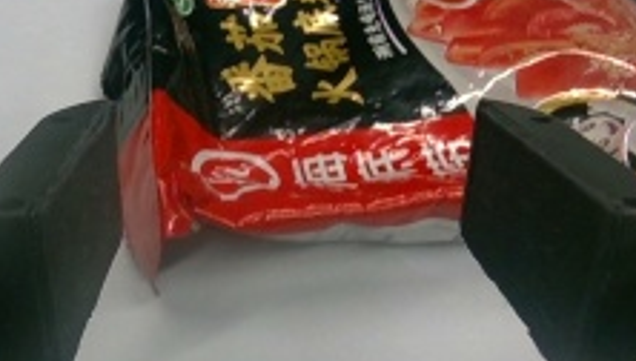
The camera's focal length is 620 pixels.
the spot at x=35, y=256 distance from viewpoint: 7.2 cm
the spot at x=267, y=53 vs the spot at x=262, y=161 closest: the spot at x=262, y=161
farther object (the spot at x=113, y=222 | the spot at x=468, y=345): the spot at x=468, y=345
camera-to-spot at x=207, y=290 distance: 17.4 cm
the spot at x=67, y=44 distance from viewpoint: 23.9 cm
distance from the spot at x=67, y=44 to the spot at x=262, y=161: 11.2 cm
